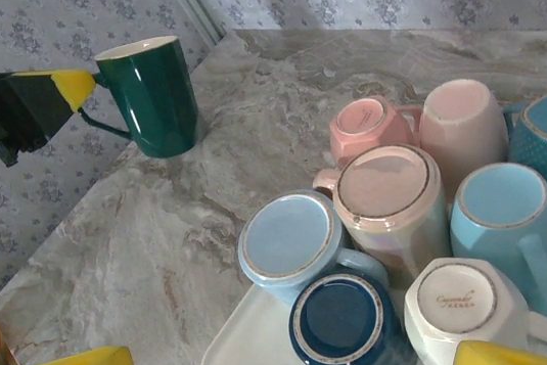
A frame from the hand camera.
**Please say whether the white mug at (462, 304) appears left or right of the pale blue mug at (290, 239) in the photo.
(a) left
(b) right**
b

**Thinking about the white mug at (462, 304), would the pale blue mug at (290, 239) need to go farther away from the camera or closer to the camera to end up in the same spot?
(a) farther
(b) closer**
b

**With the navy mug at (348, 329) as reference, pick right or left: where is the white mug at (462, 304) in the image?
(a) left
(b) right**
b

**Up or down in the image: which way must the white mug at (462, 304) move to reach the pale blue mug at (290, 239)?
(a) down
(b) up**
b

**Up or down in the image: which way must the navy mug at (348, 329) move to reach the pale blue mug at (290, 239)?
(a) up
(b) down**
a

